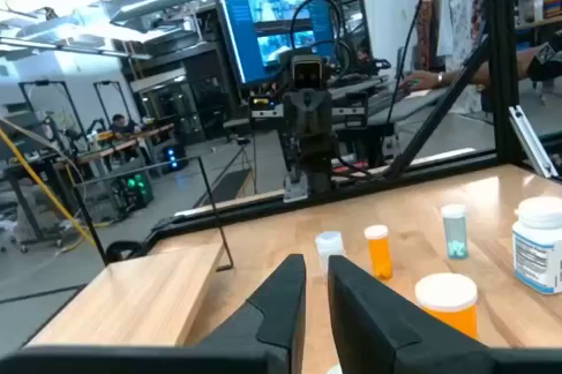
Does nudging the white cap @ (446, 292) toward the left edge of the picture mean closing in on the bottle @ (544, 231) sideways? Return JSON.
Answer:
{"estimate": "no"}
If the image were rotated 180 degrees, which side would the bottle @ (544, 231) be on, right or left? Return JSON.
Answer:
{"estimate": "left"}
